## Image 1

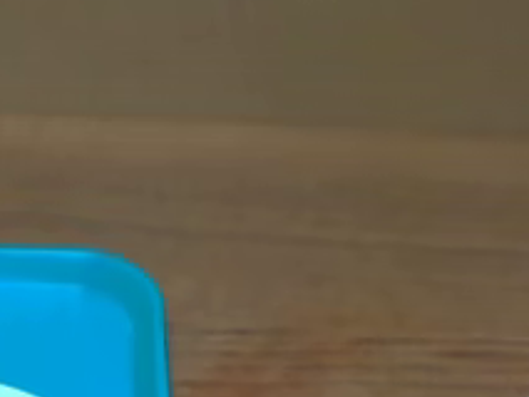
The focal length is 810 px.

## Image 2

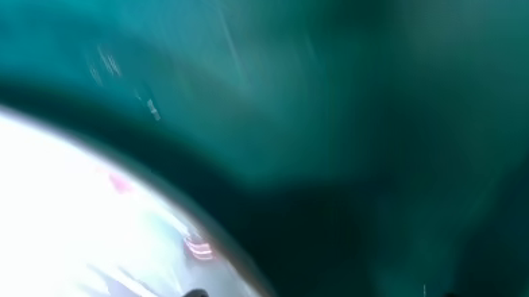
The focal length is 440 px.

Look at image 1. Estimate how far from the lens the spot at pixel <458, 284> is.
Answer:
46.4 centimetres
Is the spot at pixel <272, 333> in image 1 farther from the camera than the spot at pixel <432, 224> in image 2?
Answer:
yes
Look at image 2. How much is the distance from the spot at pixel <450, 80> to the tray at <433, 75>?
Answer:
0.4 centimetres
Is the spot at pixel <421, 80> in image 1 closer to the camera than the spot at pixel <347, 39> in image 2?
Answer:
no
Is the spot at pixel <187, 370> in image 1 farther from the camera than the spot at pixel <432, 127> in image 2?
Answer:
yes
